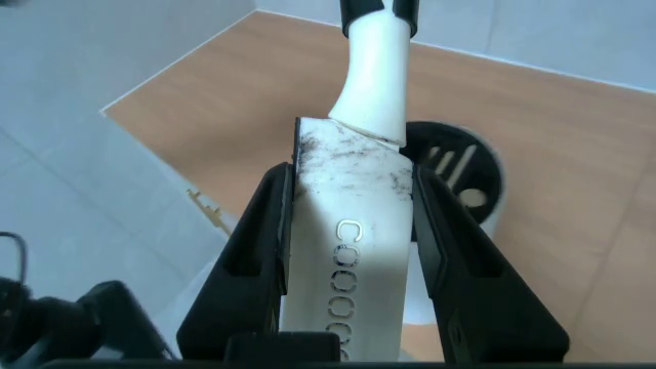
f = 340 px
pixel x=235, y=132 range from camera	0.787 m
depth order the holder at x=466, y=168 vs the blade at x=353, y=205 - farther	the holder
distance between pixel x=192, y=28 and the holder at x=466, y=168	1.008 m
